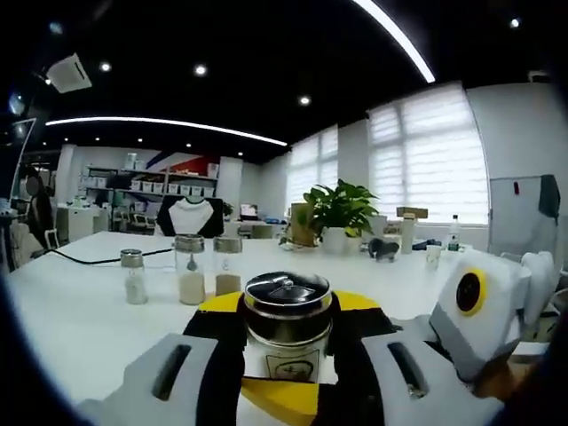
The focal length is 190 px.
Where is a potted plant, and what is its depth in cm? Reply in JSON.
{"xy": [343, 209], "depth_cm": 82.8}
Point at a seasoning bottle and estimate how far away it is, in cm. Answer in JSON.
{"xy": [188, 246], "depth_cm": 26.9}
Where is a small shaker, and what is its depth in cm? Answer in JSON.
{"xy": [227, 248], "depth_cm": 30.5}
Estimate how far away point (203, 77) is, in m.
2.150
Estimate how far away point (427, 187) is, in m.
1.787
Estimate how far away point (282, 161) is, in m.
4.750
